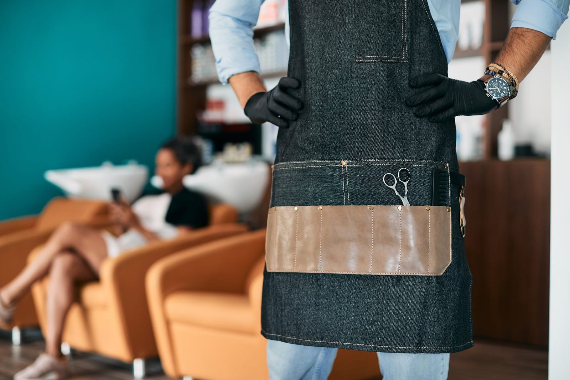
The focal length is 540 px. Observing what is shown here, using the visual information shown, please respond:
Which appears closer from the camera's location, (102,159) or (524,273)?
(524,273)

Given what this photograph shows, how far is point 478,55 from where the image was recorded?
304cm

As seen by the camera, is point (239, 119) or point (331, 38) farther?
point (239, 119)

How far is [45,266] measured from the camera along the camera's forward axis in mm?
2496

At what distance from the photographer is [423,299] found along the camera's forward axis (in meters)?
0.92

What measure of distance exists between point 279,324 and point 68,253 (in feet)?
5.89

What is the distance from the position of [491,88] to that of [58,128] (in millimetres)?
3334

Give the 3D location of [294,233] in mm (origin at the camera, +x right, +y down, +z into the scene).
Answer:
(18, 79, 981)

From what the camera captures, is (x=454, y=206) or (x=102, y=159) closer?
(x=454, y=206)

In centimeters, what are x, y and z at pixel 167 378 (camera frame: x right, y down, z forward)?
(-50, 81, 234)

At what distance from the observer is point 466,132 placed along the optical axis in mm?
3033

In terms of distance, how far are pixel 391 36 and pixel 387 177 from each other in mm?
250

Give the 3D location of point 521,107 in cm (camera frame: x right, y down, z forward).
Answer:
(137, -48, 314)

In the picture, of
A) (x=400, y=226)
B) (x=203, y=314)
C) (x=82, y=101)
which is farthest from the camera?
(x=82, y=101)

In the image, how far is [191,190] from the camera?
281cm

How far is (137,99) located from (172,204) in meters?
1.69

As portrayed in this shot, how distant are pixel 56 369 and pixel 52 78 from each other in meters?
2.11

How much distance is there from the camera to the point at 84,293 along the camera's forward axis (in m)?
2.46

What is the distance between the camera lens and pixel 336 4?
3.24ft

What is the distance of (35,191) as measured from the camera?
358 centimetres

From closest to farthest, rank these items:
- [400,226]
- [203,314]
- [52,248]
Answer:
[400,226]
[203,314]
[52,248]

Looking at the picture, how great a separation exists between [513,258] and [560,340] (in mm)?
1801

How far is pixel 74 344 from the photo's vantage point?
2566 mm
